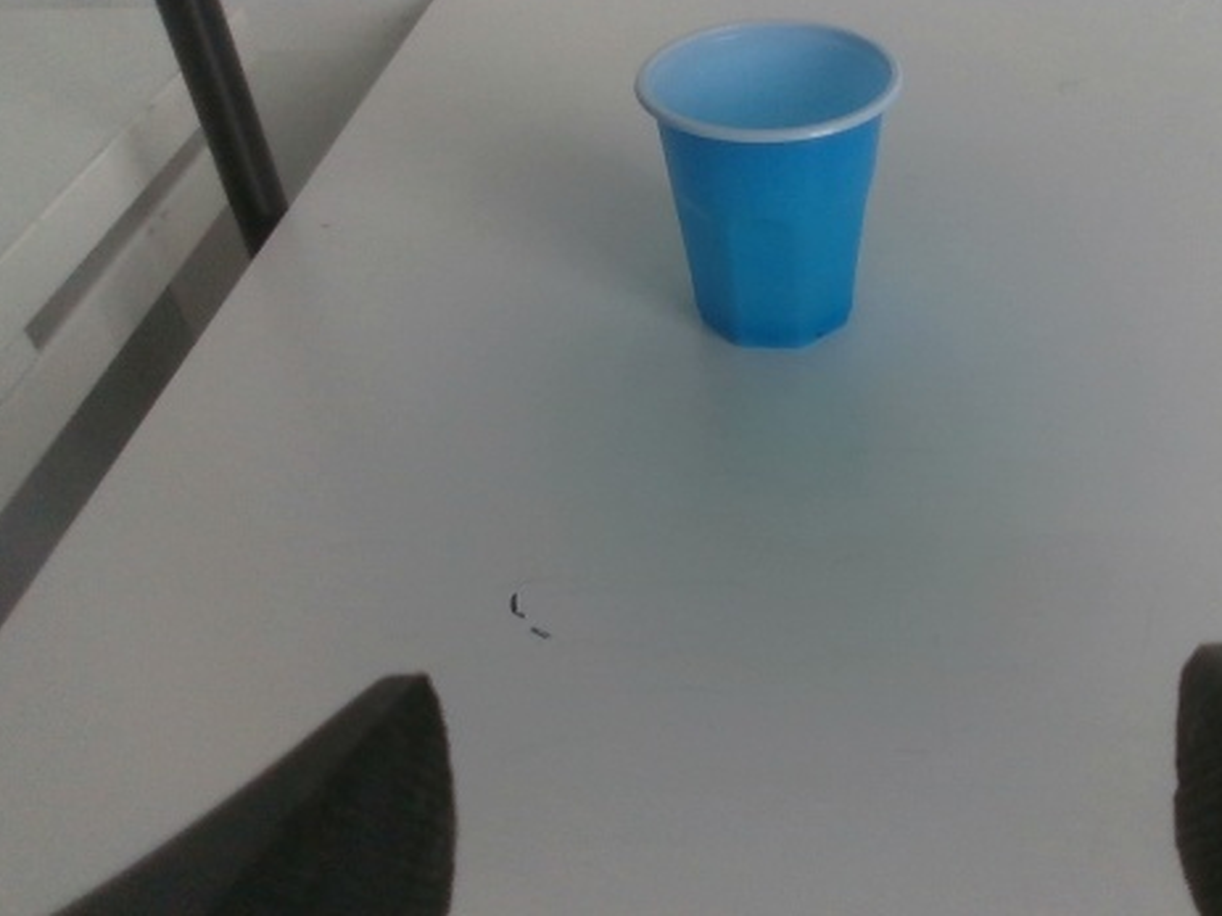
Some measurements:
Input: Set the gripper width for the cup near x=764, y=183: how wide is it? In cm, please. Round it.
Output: approx. 6 centimeters
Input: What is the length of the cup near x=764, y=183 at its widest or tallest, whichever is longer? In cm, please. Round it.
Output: approx. 10 centimeters
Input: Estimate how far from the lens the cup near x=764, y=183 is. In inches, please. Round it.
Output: approx. 13 inches
